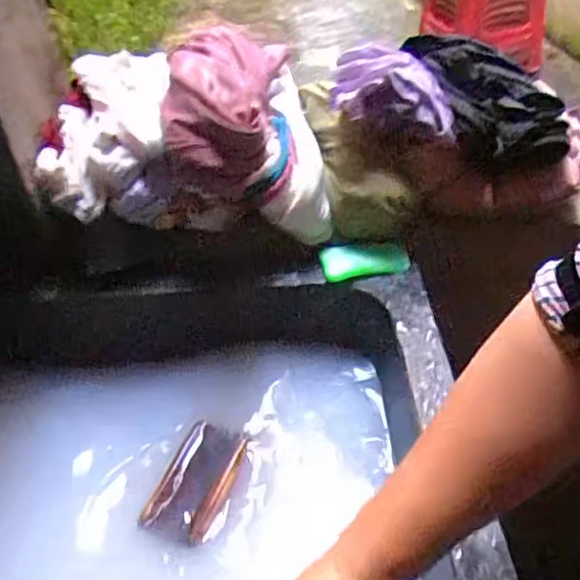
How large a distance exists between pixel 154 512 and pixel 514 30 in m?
2.285

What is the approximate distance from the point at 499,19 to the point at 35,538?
2.249 m

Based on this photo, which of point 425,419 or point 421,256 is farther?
point 421,256

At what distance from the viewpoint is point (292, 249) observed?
0.631m

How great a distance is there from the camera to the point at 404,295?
590mm

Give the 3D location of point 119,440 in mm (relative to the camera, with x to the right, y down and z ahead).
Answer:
(-162, 144, 574)

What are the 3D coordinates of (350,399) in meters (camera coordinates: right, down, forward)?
(0.059, 0.107, 0.587)

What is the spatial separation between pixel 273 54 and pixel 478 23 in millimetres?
1748

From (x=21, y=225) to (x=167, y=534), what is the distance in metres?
0.308

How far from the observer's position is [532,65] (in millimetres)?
2399

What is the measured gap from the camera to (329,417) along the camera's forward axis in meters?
0.579

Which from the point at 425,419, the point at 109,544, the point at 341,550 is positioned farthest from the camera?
the point at 109,544

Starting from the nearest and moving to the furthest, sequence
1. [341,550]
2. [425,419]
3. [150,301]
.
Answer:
1. [341,550]
2. [425,419]
3. [150,301]

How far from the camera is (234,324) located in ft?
2.025

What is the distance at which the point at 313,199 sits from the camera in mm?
597

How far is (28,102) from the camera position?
0.584 metres

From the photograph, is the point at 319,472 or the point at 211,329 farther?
the point at 211,329

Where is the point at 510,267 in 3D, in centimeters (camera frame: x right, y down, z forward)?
(24.0, -2.5, 65.5)

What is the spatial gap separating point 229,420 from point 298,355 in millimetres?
98

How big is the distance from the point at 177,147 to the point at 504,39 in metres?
2.095

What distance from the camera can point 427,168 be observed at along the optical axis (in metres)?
0.585

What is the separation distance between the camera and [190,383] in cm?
62.0

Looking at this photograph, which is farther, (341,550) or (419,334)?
(419,334)
